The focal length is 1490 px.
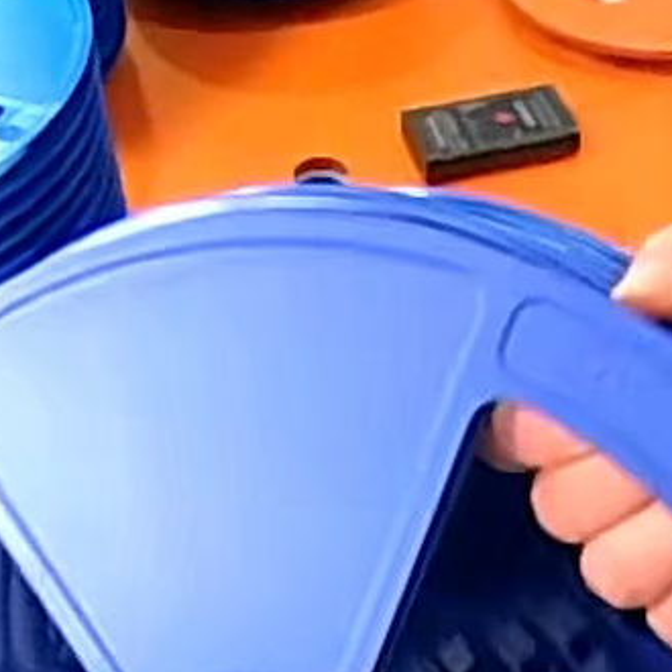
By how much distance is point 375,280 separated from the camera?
355mm

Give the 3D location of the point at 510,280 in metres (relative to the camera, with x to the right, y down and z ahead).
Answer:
(0.039, -0.013, 0.345)

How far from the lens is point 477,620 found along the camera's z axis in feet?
1.417

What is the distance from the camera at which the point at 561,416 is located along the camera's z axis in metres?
0.344

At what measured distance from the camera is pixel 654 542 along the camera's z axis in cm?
34.7

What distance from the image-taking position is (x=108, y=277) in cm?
37.4

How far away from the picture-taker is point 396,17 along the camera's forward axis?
4.496 ft

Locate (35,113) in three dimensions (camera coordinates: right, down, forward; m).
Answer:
(-0.170, -0.127, 0.828)

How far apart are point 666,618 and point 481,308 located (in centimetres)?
8.2

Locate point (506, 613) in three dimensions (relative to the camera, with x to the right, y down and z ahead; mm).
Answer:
(47, 78, 435)

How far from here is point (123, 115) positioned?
1.290 meters

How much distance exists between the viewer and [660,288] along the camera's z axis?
35.3 cm

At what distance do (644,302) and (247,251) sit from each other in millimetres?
93

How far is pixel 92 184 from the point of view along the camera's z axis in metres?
0.849

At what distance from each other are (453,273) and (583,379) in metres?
0.037
